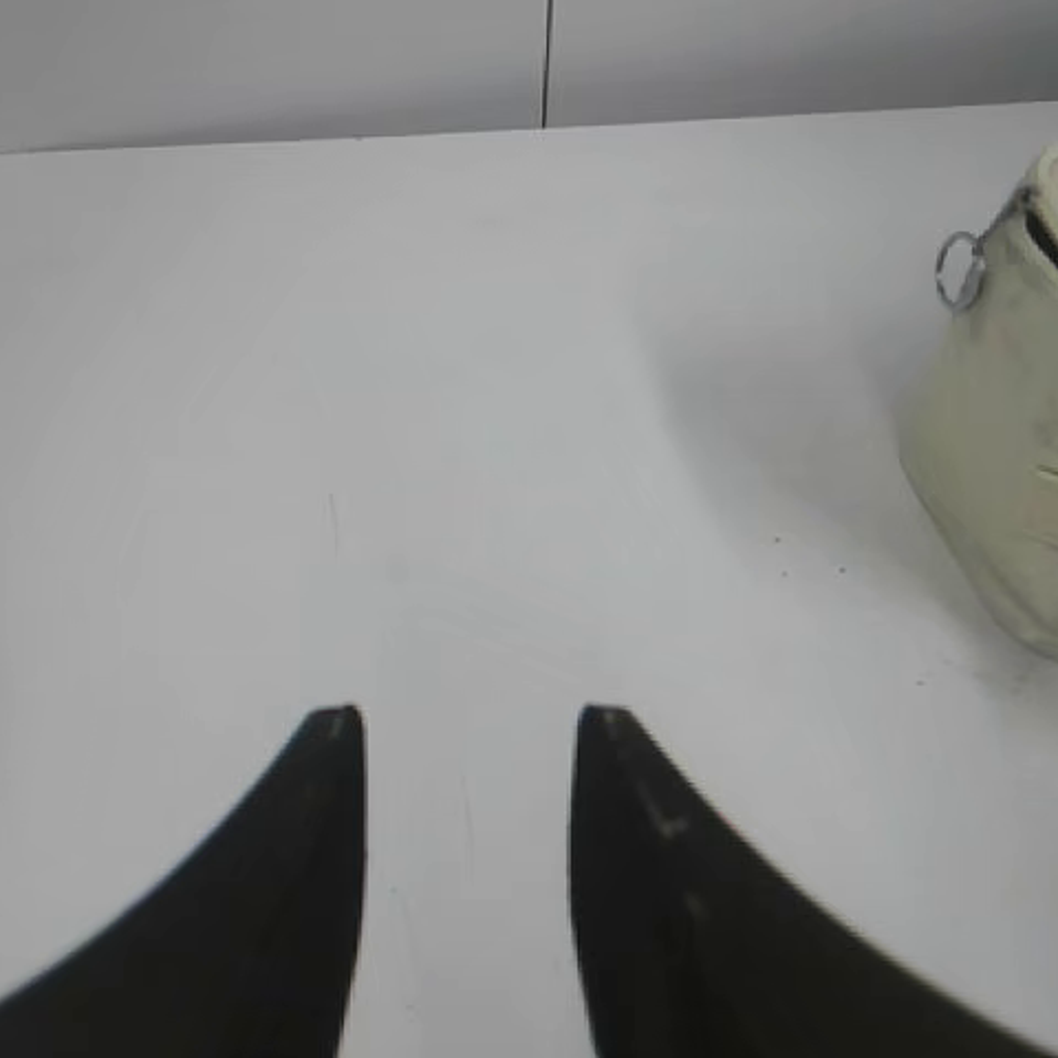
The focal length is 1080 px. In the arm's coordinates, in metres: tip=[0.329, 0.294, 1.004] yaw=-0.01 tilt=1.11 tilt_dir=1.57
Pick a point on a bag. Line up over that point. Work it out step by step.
Bag: at (1026, 424)
Spot straight below the gripper: below the picture
Gap right in the picture ≈ 0.205 m
Gap up in the picture ≈ 0.236 m
Picture right, in the arm's axes = (cos(yaw), sin(yaw)) = (cos(-0.01), sin(-0.01)) = (1.000, -0.010)
Picture up, in the arm's axes = (-sin(yaw), cos(yaw)) = (0.010, 1.000)
Move = gap right × picture right + gap up × picture up = 0.205 × (1.000, -0.010) + 0.236 × (0.010, 1.000) = (0.207, 0.234) m
Goal = tip + move = (0.329, 0.294) + (0.207, 0.234) = (0.536, 0.528) m
Distance to move = √(0.207² + 0.234²) = 0.312 m
Already lined up (within 0.02 m)? 0.312 ≥ 0.02, so no
